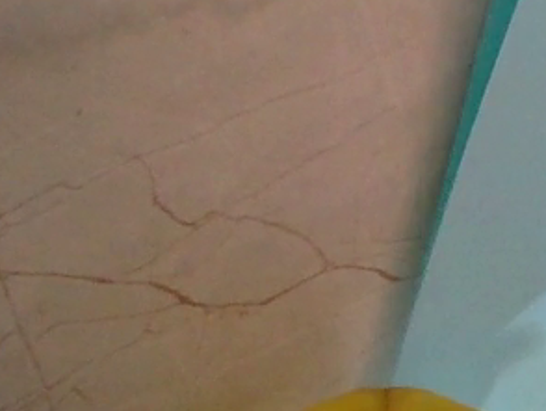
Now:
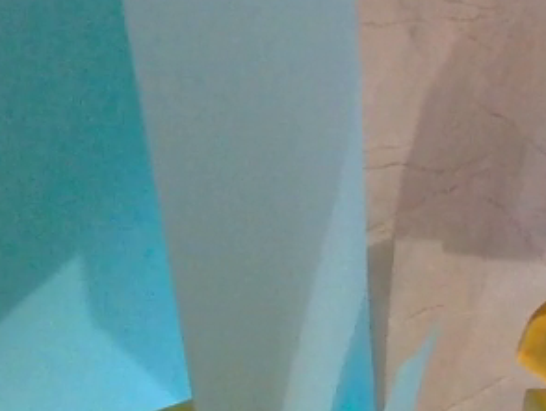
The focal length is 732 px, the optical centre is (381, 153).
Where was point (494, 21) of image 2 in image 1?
out of view
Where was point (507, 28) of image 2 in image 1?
out of view
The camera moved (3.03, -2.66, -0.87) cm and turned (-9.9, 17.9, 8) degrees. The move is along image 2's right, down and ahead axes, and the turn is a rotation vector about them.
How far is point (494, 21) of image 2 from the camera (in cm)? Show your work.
Same point in image 1: out of view, so can't triangulate
Depth by eye ~ 20.2 cm
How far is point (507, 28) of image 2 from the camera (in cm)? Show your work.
Same point in image 1: out of view, so can't triangulate
Depth by eye ~ 20.8 cm
